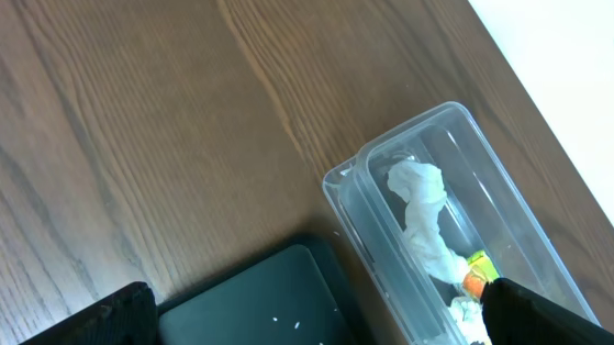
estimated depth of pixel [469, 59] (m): 0.503
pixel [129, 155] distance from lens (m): 0.359
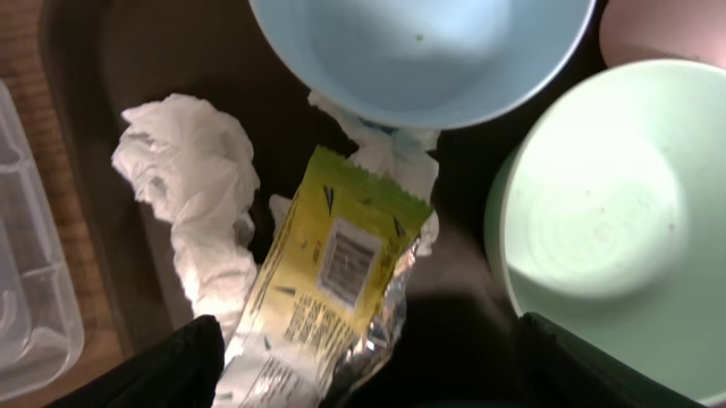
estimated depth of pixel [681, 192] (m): 0.165
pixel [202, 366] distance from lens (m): 0.087
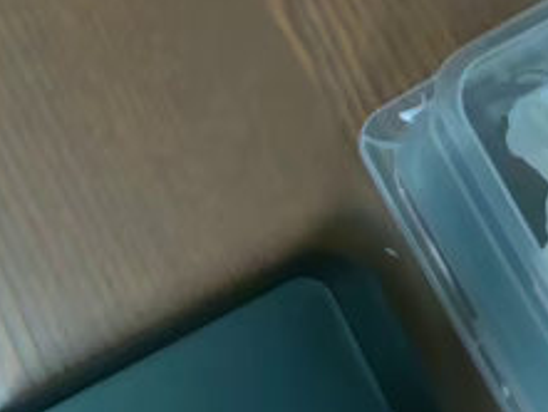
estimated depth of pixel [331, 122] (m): 0.394
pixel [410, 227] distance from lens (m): 0.391
